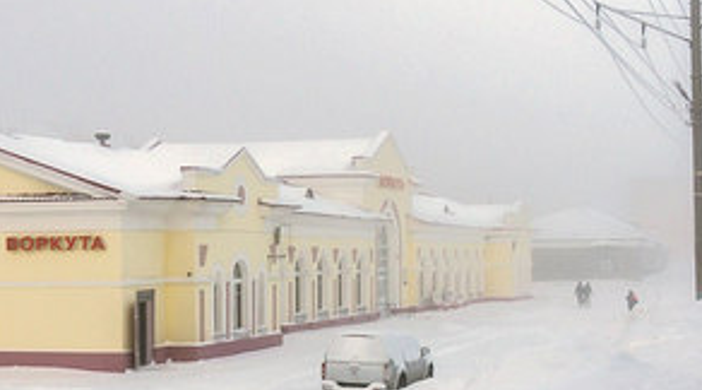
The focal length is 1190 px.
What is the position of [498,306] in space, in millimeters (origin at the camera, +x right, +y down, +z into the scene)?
(8832, 6654, 70728)

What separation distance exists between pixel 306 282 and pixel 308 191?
7.05m

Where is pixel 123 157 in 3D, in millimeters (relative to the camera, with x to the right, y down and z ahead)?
(-7264, -1228, 39402)

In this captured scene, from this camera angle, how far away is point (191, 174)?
35.4 m

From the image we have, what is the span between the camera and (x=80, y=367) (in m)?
33.3

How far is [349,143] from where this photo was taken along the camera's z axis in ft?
197

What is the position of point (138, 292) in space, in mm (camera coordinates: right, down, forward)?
(-5820, 2669, 33873)

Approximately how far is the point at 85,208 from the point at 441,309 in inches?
1373

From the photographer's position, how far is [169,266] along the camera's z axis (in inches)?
1398

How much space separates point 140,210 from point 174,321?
3.80 metres

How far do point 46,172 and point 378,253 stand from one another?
2607cm

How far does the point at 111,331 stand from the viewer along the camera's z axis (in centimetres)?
3309

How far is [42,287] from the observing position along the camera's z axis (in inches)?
1324

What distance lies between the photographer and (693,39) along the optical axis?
30.5 metres

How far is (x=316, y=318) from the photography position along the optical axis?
48.1m

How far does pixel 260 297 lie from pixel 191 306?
16.1 feet

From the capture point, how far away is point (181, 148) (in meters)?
54.1

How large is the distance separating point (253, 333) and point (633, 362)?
23519mm
